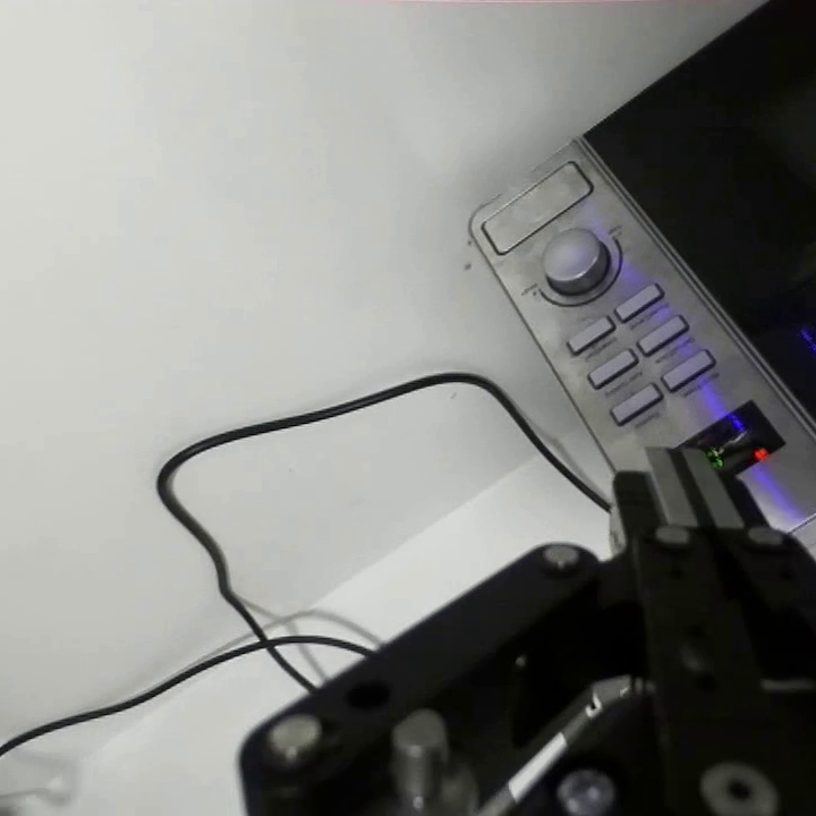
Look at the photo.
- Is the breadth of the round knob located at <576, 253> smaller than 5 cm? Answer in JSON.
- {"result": true}
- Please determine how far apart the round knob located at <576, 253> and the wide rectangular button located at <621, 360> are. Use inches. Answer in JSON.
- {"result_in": 2.3}
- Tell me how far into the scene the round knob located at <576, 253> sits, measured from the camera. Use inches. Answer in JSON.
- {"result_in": 14.5}
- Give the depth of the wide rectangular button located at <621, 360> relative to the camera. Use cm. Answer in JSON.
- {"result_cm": 35.0}
